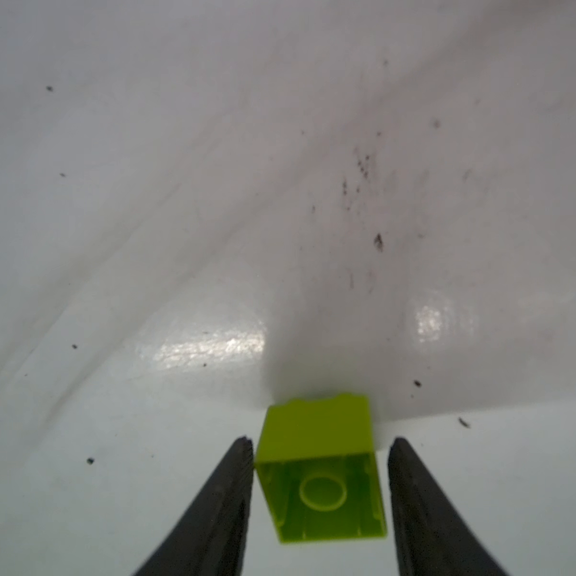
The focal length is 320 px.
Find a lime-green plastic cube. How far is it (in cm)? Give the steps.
Pixel: (315, 464)
Opposite edges: (259, 479), (375, 462)
Apparent span = sqrt((375 - 259)**2 + (479 - 462)**2) = 117 px
Actual span ~ 3.0 cm
Distance = focal length * actual span / apparent span = 320 * 3.0 / 117 = 8.2 cm
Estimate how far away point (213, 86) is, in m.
0.075
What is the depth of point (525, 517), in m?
0.118
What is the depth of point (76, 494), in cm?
12.8
